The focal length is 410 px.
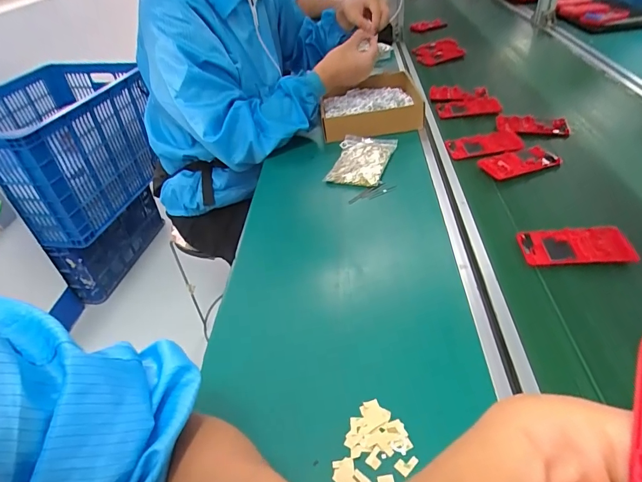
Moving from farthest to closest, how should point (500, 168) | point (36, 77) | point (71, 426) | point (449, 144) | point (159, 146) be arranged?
point (36, 77) > point (159, 146) > point (449, 144) > point (500, 168) > point (71, 426)

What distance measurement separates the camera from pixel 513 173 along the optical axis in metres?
0.66

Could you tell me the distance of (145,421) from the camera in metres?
0.24

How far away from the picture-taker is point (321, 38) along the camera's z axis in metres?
1.04

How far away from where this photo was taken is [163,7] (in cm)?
73.8

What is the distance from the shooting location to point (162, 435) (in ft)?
0.79

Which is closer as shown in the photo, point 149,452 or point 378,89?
point 149,452

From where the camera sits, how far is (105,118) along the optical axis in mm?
1447

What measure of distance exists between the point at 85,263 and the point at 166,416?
1.46m

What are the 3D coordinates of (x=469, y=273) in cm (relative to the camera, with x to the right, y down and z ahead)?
(18.9, 4.1, 52.0)

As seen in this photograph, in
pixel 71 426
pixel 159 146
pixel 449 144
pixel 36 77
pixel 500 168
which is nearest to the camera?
pixel 71 426

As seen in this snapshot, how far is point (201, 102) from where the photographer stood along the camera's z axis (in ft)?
2.46

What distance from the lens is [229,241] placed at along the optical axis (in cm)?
100.5

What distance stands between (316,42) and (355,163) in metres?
0.54

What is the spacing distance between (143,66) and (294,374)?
729 mm

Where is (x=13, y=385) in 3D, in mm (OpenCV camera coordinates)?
(-162, 76, 215)

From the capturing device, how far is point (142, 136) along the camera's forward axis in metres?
1.52

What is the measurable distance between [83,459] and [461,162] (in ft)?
2.18

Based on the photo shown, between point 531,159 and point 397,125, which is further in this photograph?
point 397,125

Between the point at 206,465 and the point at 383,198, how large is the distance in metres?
0.52

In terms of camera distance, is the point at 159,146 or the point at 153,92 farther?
the point at 159,146

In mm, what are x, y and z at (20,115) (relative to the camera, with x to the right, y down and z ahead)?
(-1235, -517, 1679)

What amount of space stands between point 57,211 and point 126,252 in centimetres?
49.1
